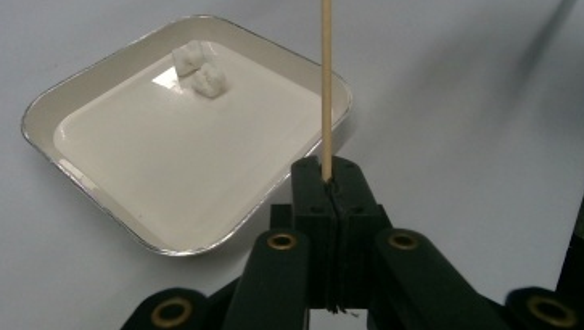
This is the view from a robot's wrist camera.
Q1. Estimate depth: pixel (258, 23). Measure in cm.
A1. 29 cm.

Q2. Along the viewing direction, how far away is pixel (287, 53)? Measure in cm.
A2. 24 cm.

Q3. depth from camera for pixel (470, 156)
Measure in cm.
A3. 21 cm.

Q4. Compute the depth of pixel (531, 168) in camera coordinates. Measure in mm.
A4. 206 mm.

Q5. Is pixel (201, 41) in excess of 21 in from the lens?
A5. No.

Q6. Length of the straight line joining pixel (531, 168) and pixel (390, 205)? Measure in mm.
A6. 92 mm.

